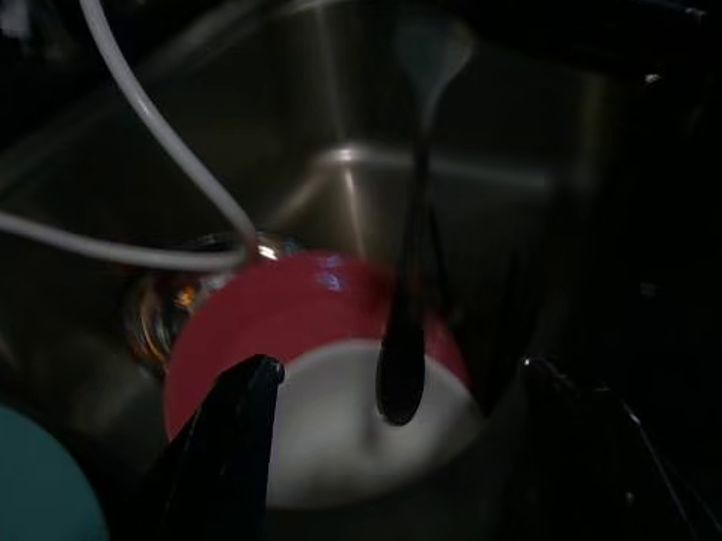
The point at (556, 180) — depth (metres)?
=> Estimated at 0.576 m.
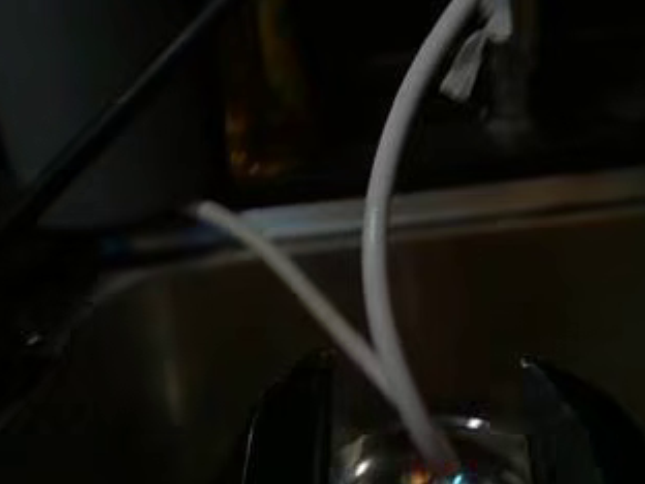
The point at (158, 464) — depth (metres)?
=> Estimated at 0.454 m.
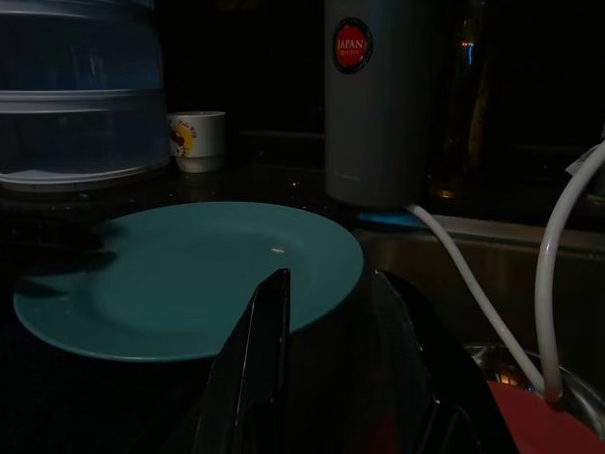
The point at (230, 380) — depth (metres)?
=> Estimated at 0.071 m.
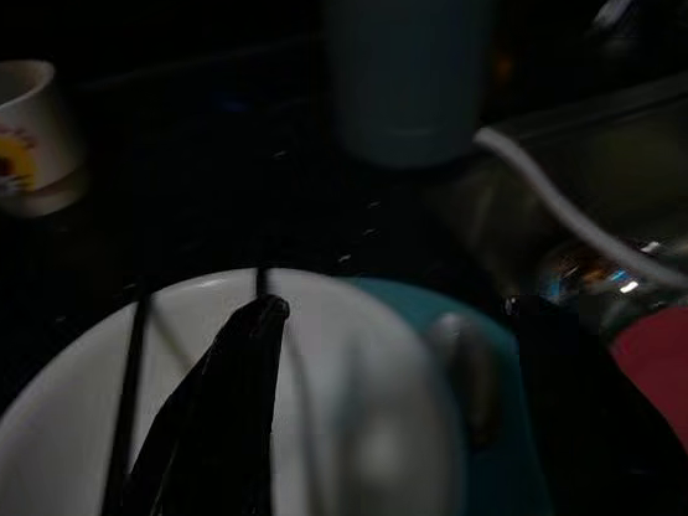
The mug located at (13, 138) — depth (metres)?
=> Estimated at 0.325 m.
